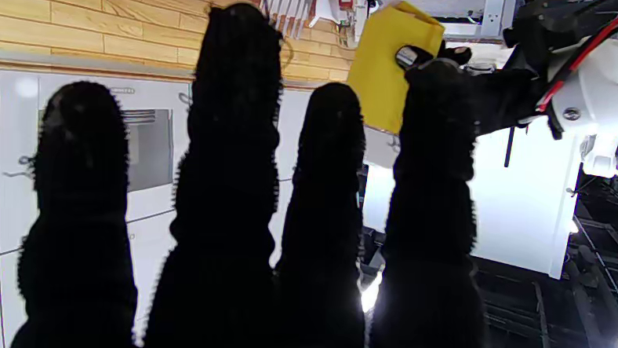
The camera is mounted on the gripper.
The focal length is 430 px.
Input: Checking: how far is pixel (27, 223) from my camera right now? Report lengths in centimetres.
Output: 49.7 cm
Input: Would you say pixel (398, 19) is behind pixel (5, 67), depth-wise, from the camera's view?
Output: no
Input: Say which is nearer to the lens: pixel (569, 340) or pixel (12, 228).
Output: pixel (12, 228)
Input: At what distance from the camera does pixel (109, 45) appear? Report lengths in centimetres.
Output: 56.3 cm
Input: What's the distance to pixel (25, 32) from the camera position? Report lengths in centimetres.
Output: 46.2 cm
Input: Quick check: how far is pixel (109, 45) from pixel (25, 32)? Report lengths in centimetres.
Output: 11.5 cm
